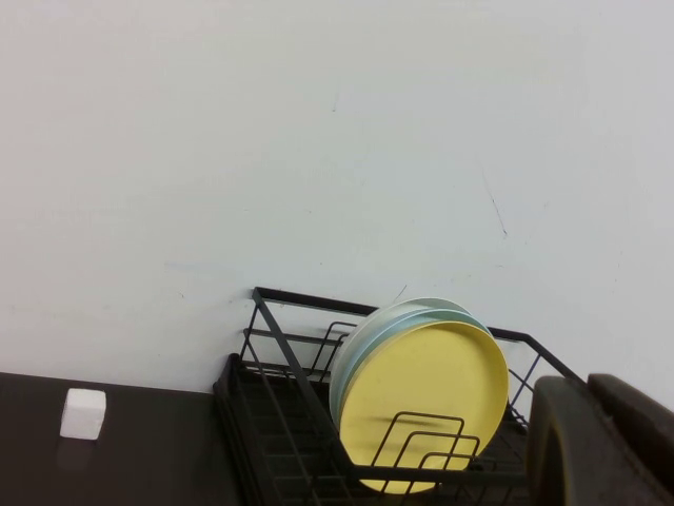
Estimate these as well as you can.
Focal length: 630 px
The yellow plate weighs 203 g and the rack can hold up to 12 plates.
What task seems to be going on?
The robot seems to be putting plates into a dish rack or taking them out.

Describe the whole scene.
A black wire rack stands on a dark surface in front of a plain pale wall, with a few round plates upright in it. A small white block sits off to the left. A blurry dark shape, probably part of the gripper, shows at the lower right.

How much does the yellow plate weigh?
203 g

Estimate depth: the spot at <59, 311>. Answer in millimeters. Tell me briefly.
The estimated depth of the spot at <59, 311> from the camera is 650 mm.

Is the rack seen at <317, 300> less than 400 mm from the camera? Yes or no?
No

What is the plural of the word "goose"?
Geese

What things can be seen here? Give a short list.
Dish rack, plates, small white block, dark tabletop, pale wall

